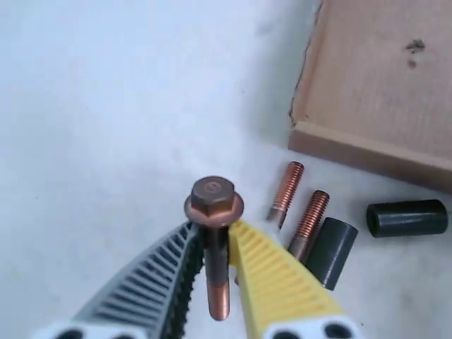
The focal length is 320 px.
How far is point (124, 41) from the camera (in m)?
0.213
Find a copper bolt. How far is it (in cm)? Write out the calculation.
Position in the image: (294, 171)
Edges: (274, 220), (297, 162)
Size in the image = √((297 − 274)² + (220 − 162)²) = 62 px
True size ≈ 3.5 cm
Distance = focal length × true size / size in the image = 320 × 3.5 / 62 = 18.1 cm
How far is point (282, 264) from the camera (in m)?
0.096
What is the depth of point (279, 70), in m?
0.199
